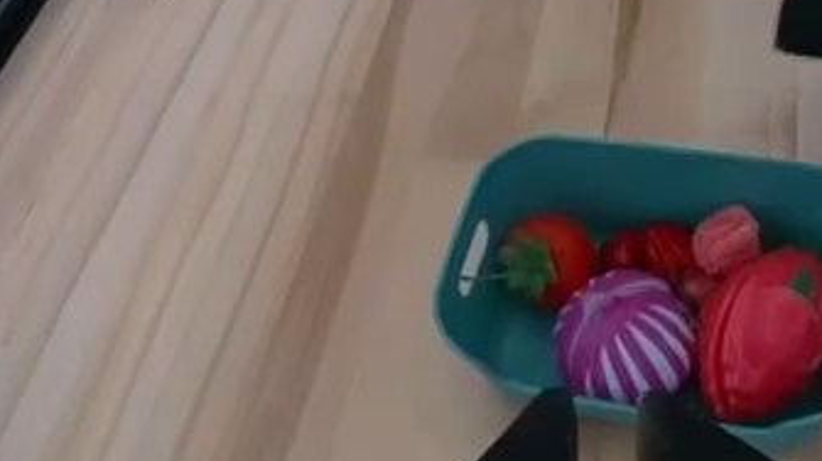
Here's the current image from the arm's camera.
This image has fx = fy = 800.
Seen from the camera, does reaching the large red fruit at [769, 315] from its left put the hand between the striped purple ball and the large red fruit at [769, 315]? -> Yes.
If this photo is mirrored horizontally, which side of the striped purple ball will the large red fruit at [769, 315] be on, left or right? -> Left.
